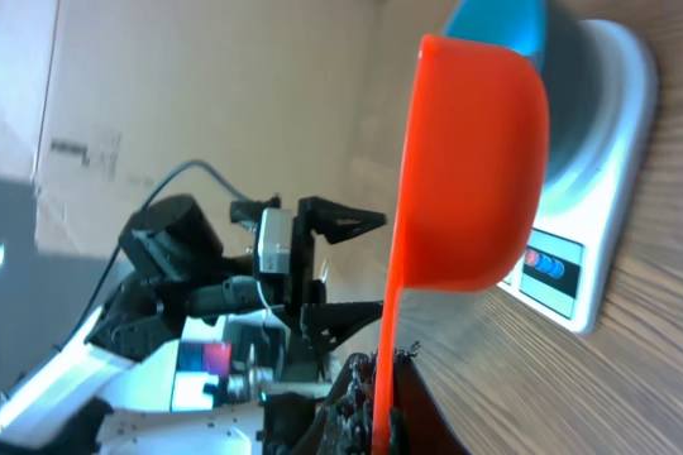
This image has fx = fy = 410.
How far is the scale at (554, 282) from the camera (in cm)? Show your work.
Actual span ≈ 20.5 cm
Opposite edges: (543, 314), (631, 32)
Apparent span = √((631 - 543)² + (314 - 32)²) = 295 px
Distance = focal length × actual span / apparent span = 410 × 20.5 / 295 = 28.5 cm
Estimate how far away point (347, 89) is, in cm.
99.3
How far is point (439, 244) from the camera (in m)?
0.096
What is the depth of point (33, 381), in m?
0.426
